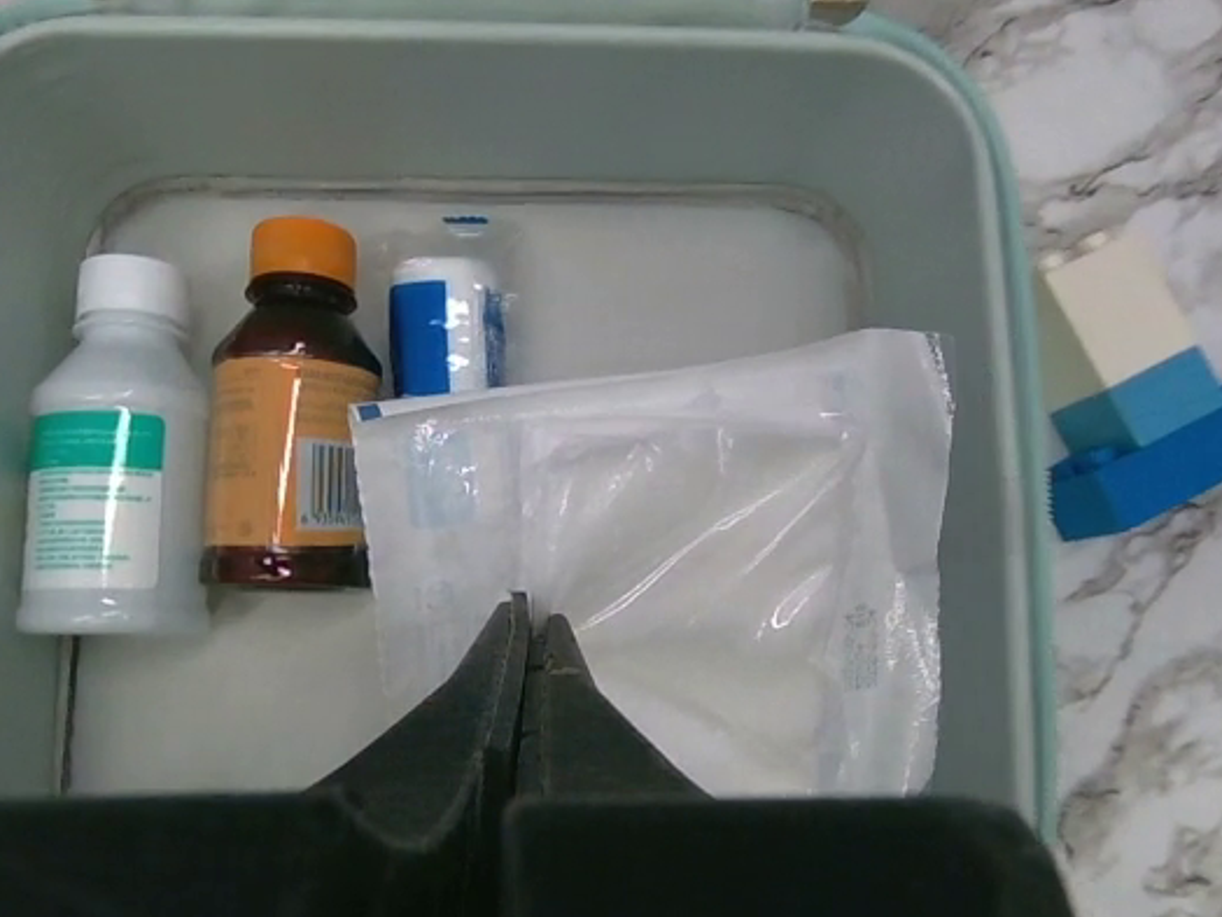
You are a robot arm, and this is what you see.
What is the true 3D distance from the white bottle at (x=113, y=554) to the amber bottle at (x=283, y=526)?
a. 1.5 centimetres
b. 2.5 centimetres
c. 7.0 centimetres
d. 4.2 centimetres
d
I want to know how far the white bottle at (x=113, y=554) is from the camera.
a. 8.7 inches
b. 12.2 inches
a
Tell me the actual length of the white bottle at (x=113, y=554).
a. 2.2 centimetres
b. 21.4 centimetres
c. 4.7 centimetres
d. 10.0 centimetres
d
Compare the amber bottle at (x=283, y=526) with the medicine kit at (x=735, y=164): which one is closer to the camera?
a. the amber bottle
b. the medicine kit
a
